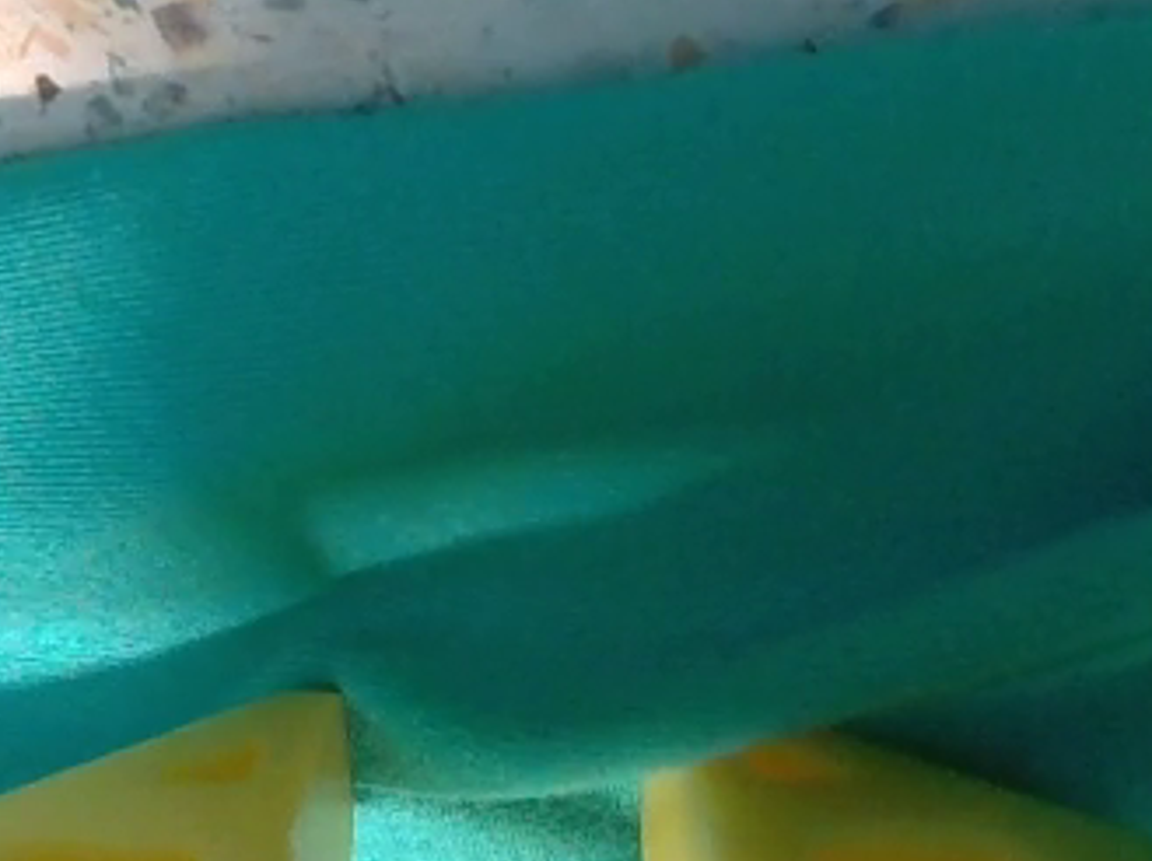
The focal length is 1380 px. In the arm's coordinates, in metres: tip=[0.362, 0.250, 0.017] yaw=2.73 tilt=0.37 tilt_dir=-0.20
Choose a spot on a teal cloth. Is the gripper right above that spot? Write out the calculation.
Teal cloth: pixel (1073, 411)
Going straight down, the gripper lands at: (494, 757)
Error right in the picture ~ 0.030 m
Error up in the picture ~ 0.036 m
Picture right, in the arm's axes = (cos(yaw), sin(yaw)) = (cos(2.73), sin(2.73)) = (-0.916, 0.400)
Picture up, in the arm's axes = (-sin(yaw), cos(yaw)) = (-0.400, -0.916)
Move = error right * picture right + error up * picture up = 0.030 * (-0.916, 0.400) + 0.036 * (-0.400, -0.916) = (-0.042, -0.021) m
Target = tip + move = (0.362, 0.250) + (-0.042, -0.021) = (0.320, 0.229) m
Distance to move = sqrt((-0.042)**2 + (-0.021)**2) = 0.047 m
Lined up (within 0.02 m)? 0.047 >= 0.02, so no
